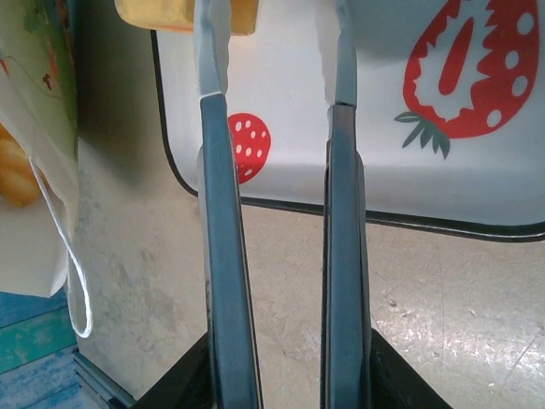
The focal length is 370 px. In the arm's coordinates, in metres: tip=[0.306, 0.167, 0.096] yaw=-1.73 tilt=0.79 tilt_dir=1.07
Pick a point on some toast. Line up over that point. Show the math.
Toast: at (150, 14)
Where the gripper would land: (436, 259)
Error right in the picture: about -0.131 m
Error up in the picture: about 0.113 m
Picture right, in the arm's axes = (cos(yaw), sin(yaw)) = (cos(-1.73), sin(-1.73)) = (-0.159, -0.987)
Picture up, in the arm's axes = (-sin(yaw), cos(yaw)) = (0.987, -0.159)
Move = error right * picture right + error up * picture up = -0.131 * (-0.159, -0.987) + 0.113 * (0.987, -0.159) = (0.132, 0.111) m
New position = tip + move = (0.306, 0.167) + (0.132, 0.111) = (0.438, 0.278) m
Distance to move = sqrt(0.132^2 + 0.111^2) = 0.172 m
Already lined up (within 0.02 m)? 0.172 >= 0.02, so no
